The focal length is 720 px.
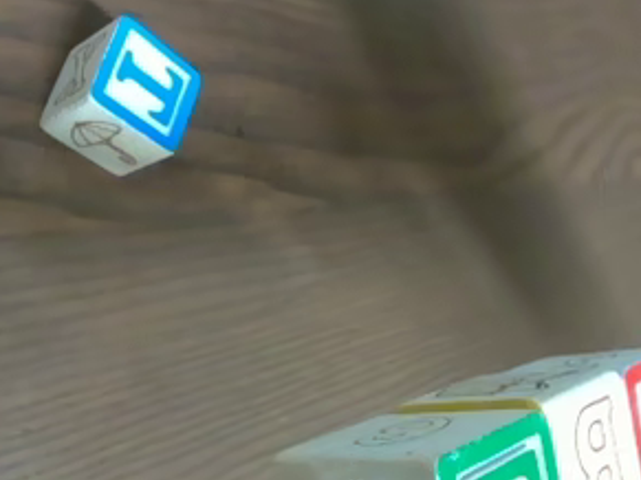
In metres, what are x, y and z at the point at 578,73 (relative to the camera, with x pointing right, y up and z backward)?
(0.184, 0.118, -0.521)

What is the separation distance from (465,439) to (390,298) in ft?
0.75

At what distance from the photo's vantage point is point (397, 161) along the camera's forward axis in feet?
1.12

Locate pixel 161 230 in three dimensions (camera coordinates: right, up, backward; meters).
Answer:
(-0.053, 0.003, -0.238)

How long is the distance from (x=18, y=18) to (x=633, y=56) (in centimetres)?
54.2

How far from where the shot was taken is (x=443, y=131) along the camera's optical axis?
1.234 feet

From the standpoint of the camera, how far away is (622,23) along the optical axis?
60.8 cm

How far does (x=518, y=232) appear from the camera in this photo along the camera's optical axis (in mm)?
422

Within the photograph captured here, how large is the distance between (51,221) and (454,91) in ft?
0.81

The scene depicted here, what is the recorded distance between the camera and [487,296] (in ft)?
1.27

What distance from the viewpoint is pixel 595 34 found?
562mm

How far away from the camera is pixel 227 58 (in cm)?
27.3

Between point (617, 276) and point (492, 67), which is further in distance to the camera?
point (617, 276)

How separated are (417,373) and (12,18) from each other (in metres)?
0.22

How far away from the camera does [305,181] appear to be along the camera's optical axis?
0.961 ft

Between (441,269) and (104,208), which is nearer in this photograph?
(104,208)

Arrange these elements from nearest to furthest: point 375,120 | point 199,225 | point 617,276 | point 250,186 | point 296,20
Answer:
point 199,225
point 250,186
point 296,20
point 375,120
point 617,276

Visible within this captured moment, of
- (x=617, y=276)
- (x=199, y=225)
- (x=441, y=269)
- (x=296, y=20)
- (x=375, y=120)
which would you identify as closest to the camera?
(x=199, y=225)

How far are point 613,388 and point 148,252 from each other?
0.15 metres

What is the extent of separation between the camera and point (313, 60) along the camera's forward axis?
0.31 m

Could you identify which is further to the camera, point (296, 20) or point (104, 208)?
point (296, 20)

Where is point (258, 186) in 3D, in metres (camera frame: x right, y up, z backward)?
(-0.023, 0.020, -0.274)

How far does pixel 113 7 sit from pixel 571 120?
1.172 feet
